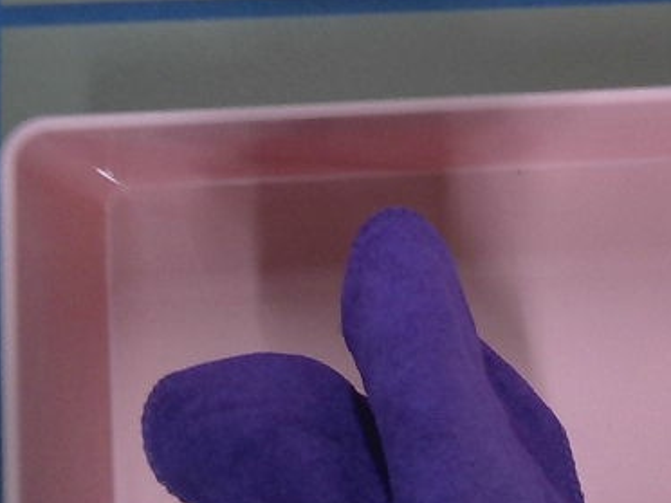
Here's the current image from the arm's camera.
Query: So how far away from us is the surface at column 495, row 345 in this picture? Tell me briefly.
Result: Estimated at 36.8 cm.
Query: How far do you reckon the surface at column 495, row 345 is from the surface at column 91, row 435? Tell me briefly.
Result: Best guess: 17.2 cm.
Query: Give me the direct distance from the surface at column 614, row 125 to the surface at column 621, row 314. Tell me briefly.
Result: Approximately 10.2 cm.
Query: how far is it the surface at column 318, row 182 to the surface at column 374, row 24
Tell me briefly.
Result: My estimate is 7.8 cm.
